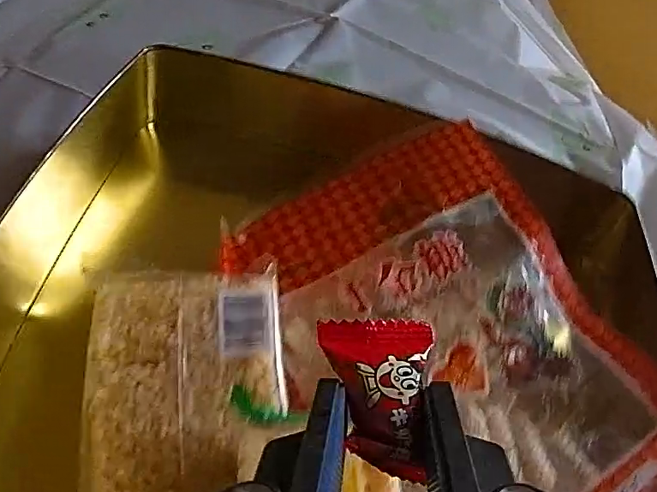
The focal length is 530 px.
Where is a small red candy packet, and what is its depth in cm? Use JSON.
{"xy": [381, 375], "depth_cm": 11.5}
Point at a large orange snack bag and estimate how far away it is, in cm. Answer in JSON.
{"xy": [471, 293], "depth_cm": 22.0}
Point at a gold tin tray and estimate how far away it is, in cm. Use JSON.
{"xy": [60, 216], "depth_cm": 20.2}
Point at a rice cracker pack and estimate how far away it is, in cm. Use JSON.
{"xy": [163, 370], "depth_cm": 17.4}
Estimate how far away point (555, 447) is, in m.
0.185
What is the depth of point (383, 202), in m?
0.240
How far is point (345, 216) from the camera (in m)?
0.238
